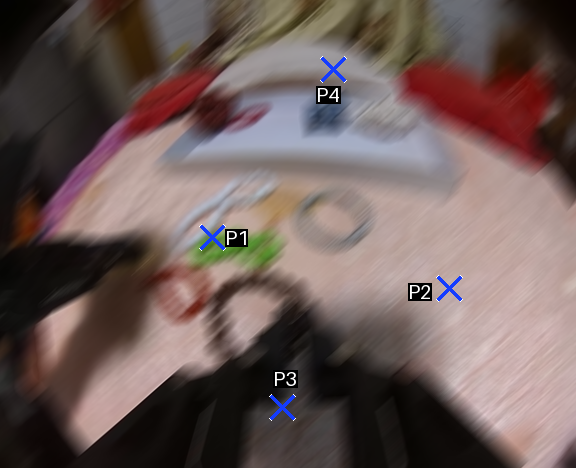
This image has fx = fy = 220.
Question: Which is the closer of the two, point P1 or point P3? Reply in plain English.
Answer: Point P3, it seems.

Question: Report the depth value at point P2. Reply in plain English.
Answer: Point P2 sits about 5.1 in away.

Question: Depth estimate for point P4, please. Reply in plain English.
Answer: Roughly 11.2 in.

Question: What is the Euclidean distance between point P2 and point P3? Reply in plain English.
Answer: My estimate is 5.4 in.

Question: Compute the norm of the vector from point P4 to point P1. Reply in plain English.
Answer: Just about 14.2 in.

